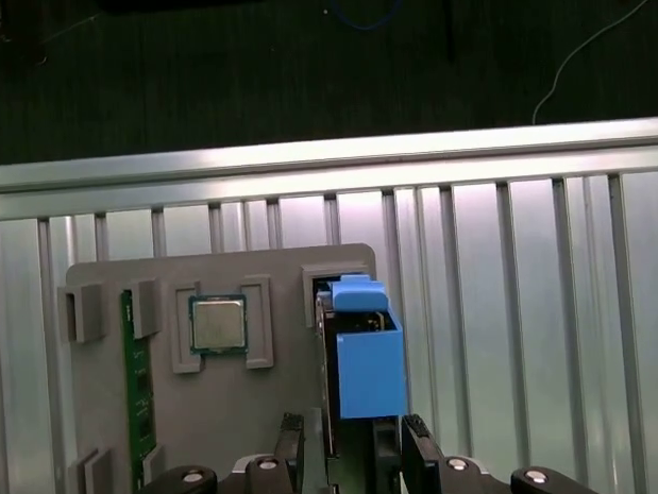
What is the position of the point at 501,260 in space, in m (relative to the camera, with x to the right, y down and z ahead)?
(0.118, 0.010, 0.289)

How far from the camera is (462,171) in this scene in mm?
290

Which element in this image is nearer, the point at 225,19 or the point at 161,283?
the point at 161,283

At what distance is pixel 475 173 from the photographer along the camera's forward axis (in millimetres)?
290

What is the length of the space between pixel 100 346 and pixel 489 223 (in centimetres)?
27.4

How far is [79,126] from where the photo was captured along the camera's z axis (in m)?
1.073

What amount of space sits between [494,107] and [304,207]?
974 mm

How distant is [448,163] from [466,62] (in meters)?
0.943

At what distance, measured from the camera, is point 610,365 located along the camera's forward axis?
0.287 metres

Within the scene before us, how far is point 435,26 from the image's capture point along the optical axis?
1092 mm

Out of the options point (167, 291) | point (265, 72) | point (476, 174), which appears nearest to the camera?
point (167, 291)

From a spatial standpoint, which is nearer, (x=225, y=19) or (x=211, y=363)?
(x=211, y=363)

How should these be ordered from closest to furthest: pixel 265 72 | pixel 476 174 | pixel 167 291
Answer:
pixel 167 291 < pixel 476 174 < pixel 265 72

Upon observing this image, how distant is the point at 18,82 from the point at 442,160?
48.60 inches

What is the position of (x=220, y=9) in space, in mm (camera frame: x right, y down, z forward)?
(-281, -616, 1083)

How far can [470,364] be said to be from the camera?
0.286m

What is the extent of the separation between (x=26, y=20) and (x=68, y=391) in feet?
3.966

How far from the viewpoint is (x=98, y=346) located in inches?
10.74

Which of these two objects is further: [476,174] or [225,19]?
[225,19]

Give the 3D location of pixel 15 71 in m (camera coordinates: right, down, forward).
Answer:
(-0.811, -0.453, 1.074)

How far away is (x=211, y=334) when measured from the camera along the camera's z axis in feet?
0.864

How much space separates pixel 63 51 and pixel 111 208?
1069 millimetres

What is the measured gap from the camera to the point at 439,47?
1.090 meters
